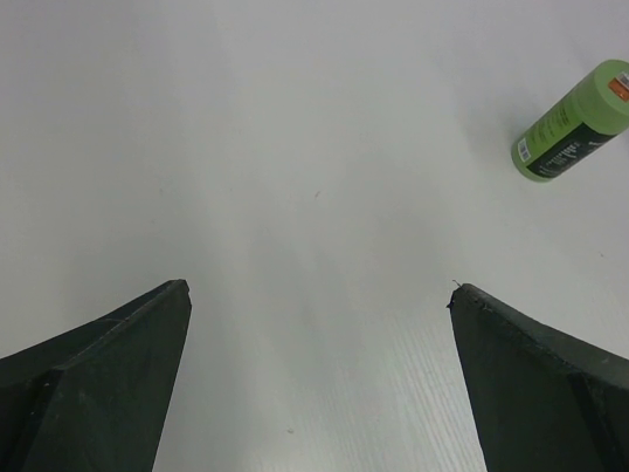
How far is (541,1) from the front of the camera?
19.67 inches

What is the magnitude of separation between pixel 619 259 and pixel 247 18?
40.1 cm

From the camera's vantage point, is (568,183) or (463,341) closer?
(463,341)

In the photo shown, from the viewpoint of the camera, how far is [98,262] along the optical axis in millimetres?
326

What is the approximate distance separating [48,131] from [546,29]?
1.624ft

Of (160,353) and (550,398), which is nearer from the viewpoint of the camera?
(550,398)

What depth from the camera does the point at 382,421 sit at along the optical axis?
32.1 cm

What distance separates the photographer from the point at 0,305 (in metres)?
0.31

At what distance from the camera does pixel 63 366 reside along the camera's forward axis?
3.19 inches

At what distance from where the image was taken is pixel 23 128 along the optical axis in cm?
35.1

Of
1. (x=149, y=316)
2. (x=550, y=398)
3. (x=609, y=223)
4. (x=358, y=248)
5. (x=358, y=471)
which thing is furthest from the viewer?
(x=609, y=223)

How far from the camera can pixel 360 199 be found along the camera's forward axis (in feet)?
1.24

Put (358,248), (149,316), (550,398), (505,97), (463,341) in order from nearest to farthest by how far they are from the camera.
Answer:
(550,398)
(149,316)
(463,341)
(358,248)
(505,97)

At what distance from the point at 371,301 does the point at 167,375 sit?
0.772 ft

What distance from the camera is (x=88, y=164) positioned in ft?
1.15

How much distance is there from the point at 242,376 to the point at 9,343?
15.5 centimetres

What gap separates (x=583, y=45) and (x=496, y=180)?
217mm

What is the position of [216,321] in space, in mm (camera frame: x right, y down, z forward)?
(-70, 61, 326)

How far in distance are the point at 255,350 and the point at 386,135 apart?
215 mm

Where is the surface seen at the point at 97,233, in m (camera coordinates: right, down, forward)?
(-0.159, -0.002, 0.333)

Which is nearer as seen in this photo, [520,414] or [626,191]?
[520,414]

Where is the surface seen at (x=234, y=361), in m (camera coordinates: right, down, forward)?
(-0.056, 0.088, 0.319)

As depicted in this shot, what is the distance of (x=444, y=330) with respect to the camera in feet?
1.15
